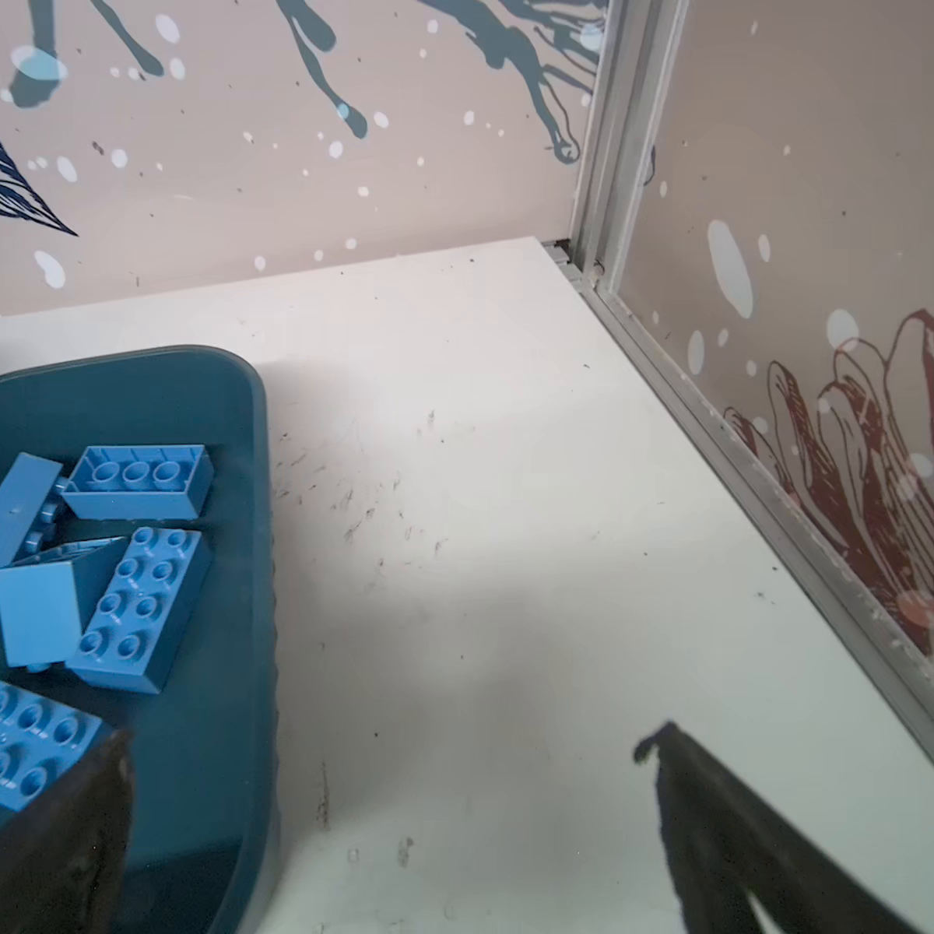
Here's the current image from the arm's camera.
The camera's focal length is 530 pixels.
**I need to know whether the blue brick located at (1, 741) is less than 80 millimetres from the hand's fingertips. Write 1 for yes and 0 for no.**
0

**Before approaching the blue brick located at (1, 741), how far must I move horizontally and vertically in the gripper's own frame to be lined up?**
140 millimetres left / 82 millimetres down

